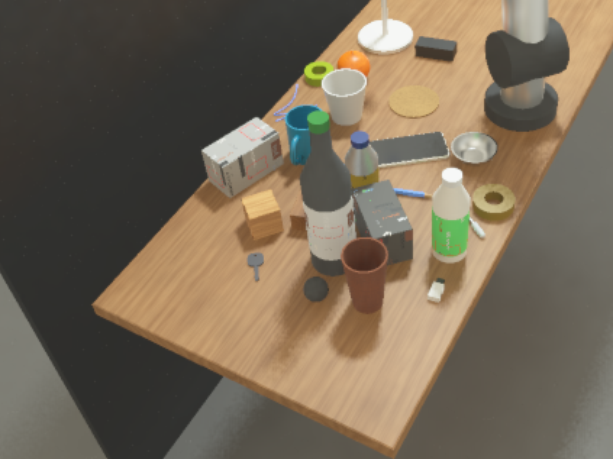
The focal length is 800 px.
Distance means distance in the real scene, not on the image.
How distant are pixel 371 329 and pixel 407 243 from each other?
0.15m

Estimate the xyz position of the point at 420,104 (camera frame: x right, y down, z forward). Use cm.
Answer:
(22.5, -24.4, 156.3)

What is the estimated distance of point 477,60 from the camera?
1.65m

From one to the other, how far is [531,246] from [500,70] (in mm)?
1151

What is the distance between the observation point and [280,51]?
1.96m

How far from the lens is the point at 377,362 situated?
118.4 cm

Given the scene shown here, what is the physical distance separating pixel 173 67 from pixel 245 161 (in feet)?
1.07

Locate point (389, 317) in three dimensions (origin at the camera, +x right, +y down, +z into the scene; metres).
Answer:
(0.126, 0.135, 1.235)

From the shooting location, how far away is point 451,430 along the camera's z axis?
6.860ft

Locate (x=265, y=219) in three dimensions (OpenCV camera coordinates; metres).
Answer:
(-0.068, -0.017, 1.344)

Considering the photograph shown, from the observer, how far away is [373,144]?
4.901 feet

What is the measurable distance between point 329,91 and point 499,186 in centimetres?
38.6

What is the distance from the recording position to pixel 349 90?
5.126 feet

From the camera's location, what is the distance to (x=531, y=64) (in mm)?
1388

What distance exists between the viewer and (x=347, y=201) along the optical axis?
1.20m

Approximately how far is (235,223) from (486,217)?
1.407 ft

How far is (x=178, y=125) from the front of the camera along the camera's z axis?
1.69 meters
